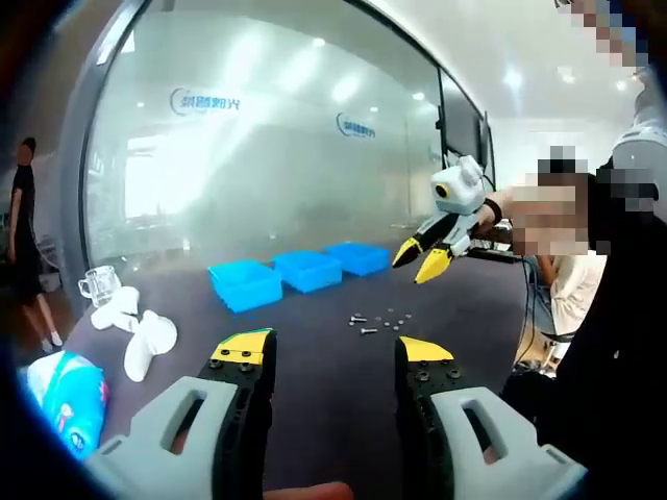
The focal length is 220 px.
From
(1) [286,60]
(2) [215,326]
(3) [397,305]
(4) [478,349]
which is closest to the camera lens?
(4) [478,349]

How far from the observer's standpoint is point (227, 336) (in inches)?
10.88

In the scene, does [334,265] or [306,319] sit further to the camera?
[334,265]

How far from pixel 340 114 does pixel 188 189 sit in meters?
0.666

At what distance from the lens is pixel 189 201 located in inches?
20.63

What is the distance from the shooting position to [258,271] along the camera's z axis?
0.479m

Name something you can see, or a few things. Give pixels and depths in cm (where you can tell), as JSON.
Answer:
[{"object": "blue bins", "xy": [297, 273], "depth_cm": 45.1}, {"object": "clear mug", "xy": [96, 283]}, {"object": "table", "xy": [314, 397], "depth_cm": 18.2}, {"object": "hardware", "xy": [384, 323], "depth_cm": 33.0}, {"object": "blue packet", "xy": [66, 393]}]

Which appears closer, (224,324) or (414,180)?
(224,324)

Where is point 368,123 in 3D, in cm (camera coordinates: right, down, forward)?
(14.1, -56.9, 94.2)

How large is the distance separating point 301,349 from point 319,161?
700 millimetres

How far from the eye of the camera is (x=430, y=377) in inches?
2.63

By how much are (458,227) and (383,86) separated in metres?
1.076

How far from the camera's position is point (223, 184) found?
0.586m

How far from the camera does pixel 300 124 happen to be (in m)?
0.720

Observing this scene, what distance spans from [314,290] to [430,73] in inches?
75.41

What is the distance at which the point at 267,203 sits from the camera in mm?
694

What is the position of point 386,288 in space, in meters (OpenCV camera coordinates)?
(0.105, 0.101, 0.475)

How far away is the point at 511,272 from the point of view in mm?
507
